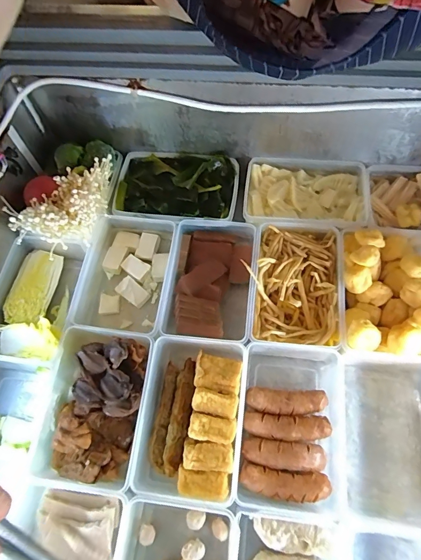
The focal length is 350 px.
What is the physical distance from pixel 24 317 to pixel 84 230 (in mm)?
159

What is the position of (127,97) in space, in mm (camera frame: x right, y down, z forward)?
(-120, -264, 513)

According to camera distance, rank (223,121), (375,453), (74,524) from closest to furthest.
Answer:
(74,524), (375,453), (223,121)

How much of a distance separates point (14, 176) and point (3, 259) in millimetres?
126

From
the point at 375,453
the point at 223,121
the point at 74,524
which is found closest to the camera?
the point at 74,524

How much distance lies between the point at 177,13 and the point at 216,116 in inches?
5.53

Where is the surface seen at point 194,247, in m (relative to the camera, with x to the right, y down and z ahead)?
(-0.026, -0.053, 0.568)

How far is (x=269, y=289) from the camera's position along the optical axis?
511 mm

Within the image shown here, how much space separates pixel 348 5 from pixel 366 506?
50.5cm

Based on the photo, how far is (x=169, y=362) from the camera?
0.505 meters

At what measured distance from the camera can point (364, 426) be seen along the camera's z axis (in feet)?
1.549

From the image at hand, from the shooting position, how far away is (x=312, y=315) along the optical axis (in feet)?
1.631

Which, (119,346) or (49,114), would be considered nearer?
(119,346)

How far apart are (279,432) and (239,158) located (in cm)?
42.8

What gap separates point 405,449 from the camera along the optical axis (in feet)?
1.514

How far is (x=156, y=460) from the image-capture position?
44.9cm

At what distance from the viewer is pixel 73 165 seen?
22.60 inches

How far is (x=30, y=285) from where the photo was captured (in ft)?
1.795

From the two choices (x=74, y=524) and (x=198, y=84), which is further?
(x=198, y=84)

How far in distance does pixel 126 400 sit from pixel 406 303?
0.384 meters

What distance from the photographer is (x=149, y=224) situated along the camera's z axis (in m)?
0.572

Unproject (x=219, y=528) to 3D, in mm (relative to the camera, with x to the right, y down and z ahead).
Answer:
(11, 300, 427)

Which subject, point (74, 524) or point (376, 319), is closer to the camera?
point (74, 524)
